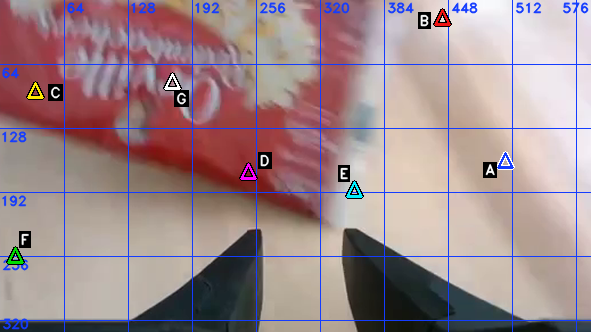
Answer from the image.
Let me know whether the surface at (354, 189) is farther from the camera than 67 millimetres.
yes
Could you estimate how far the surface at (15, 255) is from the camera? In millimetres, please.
137
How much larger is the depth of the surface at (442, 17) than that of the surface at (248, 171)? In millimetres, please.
73
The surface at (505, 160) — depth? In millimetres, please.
178
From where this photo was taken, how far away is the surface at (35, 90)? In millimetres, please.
122
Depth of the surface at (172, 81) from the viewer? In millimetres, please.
131
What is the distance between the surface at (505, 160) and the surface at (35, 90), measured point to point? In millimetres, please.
198
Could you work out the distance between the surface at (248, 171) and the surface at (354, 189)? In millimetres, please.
51
